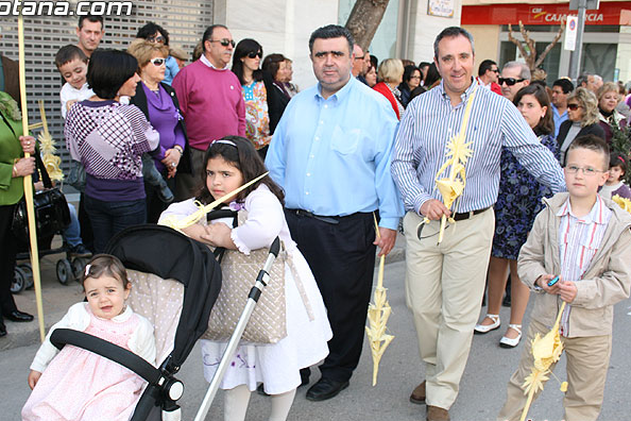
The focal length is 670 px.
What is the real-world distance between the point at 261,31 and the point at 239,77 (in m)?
3.11

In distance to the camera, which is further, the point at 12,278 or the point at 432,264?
the point at 12,278

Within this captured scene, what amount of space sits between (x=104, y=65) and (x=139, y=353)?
2558mm

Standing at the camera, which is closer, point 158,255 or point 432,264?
point 158,255

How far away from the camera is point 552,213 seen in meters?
3.42

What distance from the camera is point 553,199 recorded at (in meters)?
3.45

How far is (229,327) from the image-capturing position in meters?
3.21

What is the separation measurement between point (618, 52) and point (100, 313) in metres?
24.1

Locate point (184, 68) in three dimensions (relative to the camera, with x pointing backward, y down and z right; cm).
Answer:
(-661, -140, -130)

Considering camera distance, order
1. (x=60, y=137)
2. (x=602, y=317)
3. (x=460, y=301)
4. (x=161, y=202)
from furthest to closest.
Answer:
(x=60, y=137) > (x=161, y=202) > (x=460, y=301) > (x=602, y=317)

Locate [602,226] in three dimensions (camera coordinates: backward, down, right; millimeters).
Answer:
(-3275, 81, 1413)

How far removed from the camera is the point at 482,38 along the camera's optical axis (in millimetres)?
25815

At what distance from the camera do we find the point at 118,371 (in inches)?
112

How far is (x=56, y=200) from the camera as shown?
18.3ft

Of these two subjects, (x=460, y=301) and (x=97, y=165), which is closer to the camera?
(x=460, y=301)

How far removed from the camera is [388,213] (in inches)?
162

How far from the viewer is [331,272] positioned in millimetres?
4203

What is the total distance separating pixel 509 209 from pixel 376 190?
5.46ft

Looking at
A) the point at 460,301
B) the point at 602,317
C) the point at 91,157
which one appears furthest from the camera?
the point at 91,157

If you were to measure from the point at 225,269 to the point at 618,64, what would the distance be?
23.6 metres

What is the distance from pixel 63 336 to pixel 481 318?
4059 millimetres

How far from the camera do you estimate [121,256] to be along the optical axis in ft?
10.00

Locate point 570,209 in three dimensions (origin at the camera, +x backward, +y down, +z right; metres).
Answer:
(-3.37, 0.00, 1.29)
